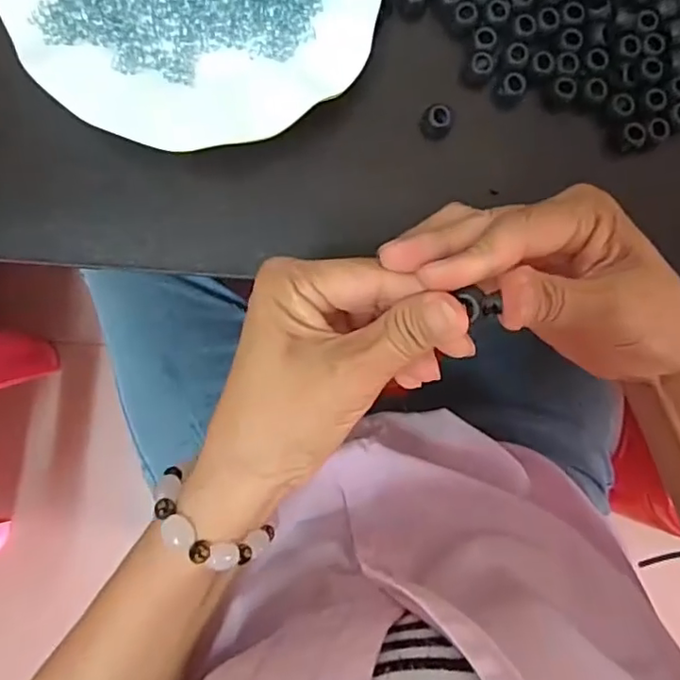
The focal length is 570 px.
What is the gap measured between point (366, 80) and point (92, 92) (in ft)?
0.458

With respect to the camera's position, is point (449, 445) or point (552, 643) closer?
point (552, 643)

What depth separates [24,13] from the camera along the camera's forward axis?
26.8 cm

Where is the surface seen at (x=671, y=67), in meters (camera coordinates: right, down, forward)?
(0.177, -0.146, 0.286)

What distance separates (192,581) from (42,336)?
84.8 centimetres

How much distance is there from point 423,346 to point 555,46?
0.191 meters

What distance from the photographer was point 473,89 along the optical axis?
0.303m

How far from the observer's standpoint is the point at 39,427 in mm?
1027

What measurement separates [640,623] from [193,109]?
35.0 centimetres

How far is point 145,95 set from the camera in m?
0.280

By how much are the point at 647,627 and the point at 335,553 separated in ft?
0.544

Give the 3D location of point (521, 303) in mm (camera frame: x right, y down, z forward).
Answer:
(66, -14, 204)

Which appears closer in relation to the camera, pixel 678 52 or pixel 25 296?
pixel 678 52

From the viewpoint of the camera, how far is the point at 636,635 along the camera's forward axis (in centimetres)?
30.1

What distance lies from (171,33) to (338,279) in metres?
0.171

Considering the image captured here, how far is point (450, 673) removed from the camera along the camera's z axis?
0.220m

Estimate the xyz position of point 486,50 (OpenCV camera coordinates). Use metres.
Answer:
(0.078, -0.154, 0.287)

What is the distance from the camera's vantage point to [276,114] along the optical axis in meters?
0.277

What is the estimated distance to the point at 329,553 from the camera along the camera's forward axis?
327 mm

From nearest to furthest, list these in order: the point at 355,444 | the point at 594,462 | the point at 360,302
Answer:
the point at 360,302, the point at 355,444, the point at 594,462

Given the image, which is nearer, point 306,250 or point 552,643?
point 552,643

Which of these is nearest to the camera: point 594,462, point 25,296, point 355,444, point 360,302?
point 360,302

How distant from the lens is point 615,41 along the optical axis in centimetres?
28.5
